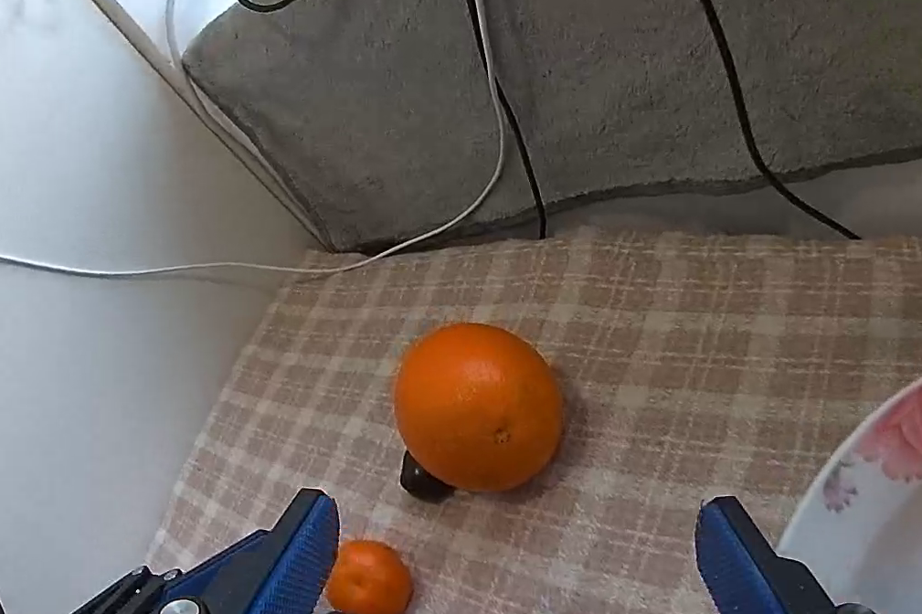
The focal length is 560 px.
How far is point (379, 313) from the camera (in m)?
0.345
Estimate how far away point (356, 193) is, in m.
0.373
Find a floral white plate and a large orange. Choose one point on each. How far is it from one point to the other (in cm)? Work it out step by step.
Floral white plate: pixel (882, 524), depth: about 13.4 cm
Large orange: pixel (475, 396), depth: about 19.5 cm
Difference across the image: about 12.7 cm
Depth difference = 19.5 - 13.4 = 6.1 cm
Straight-line distance = sqrt(difference across the image^2 + depth difference^2) = sqrt(12.7^2 + 6.1^2) = 14.1 cm
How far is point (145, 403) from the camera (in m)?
0.340
